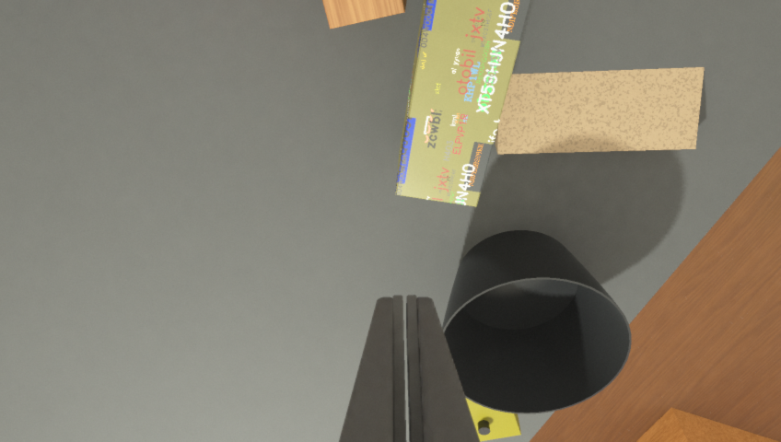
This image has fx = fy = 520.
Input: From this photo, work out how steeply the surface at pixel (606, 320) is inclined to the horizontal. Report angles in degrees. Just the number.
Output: 78
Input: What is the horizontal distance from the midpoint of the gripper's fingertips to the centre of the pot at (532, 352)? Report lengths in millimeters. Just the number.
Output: 213
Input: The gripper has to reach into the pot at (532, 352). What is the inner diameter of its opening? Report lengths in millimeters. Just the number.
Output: 127
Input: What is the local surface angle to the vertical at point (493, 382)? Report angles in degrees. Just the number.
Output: 11
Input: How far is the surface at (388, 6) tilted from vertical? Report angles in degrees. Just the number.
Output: 90
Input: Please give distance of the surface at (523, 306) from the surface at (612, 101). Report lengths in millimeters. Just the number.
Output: 178
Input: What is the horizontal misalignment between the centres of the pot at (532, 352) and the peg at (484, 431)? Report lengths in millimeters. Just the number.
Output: 123
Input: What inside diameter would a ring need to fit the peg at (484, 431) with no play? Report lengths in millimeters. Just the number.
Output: 10
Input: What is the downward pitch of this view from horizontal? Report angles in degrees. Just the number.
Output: 58
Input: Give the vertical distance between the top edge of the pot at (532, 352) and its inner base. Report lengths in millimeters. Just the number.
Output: 73
